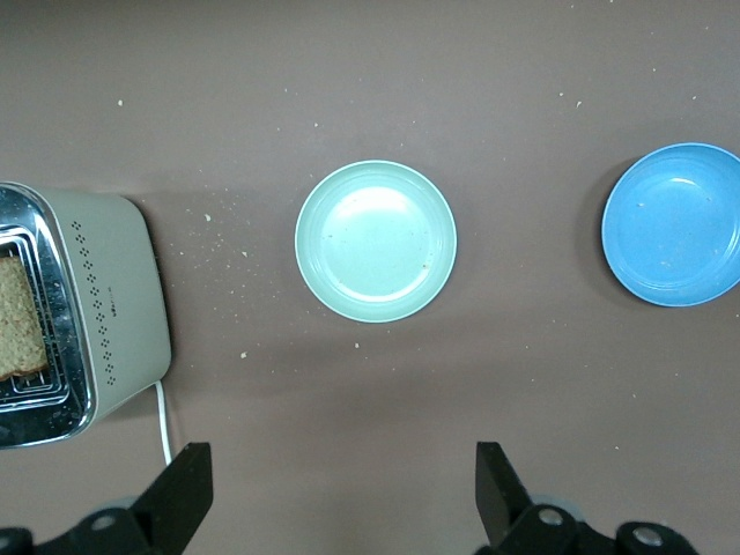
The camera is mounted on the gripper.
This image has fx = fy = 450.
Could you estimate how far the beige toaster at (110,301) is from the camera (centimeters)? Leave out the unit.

45.9

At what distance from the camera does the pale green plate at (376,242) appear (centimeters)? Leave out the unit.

56.6

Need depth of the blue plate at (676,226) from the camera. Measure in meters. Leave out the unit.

0.558

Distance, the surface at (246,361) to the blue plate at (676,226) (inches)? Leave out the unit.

22.8

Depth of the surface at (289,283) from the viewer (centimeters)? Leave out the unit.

58.0

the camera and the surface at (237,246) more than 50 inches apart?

nope

